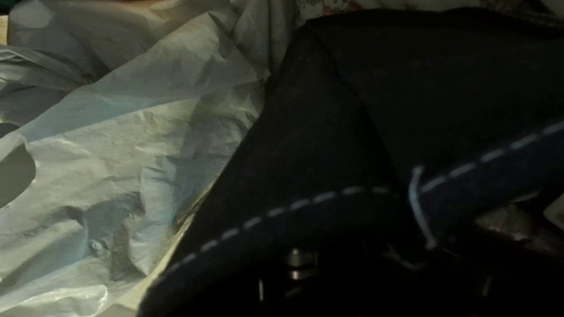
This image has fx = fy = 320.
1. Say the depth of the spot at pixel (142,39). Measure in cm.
roughly 31.4 cm
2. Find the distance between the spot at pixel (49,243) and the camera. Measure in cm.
roughly 20.2 cm
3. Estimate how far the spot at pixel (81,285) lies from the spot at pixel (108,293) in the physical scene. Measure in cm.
roughly 1.7 cm
